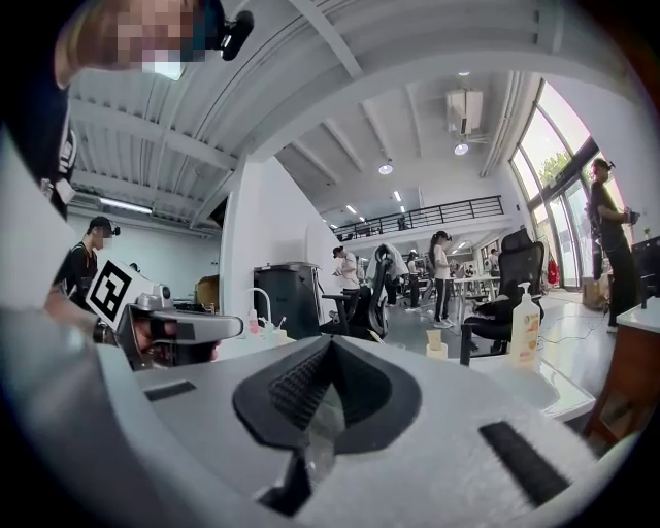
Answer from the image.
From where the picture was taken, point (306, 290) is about 59.0 inches away.
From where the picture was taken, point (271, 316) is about 53.9 inches away.
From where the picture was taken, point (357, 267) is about 109.6 inches away.
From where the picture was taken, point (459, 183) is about 183.6 inches away.
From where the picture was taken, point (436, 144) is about 173.9 inches away.
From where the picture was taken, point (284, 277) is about 56.0 inches away.
